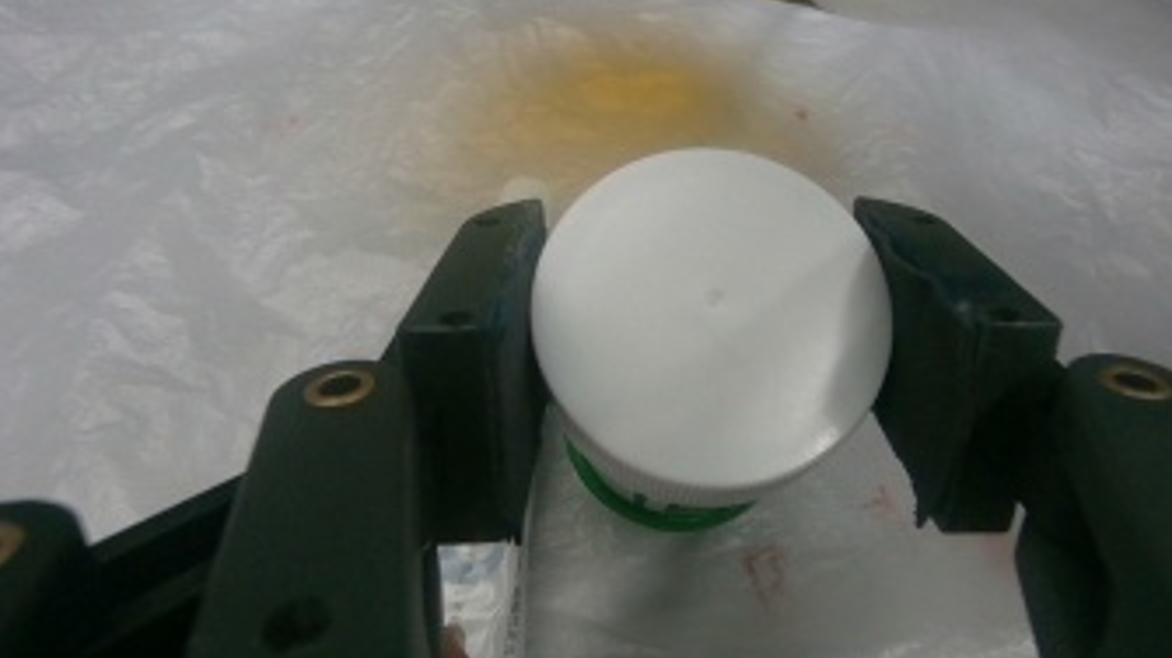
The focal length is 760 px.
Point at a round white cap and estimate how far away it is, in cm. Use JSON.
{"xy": [711, 299], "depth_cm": 9.5}
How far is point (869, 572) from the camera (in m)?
0.14
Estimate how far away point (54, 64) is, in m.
0.19
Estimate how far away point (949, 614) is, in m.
0.13
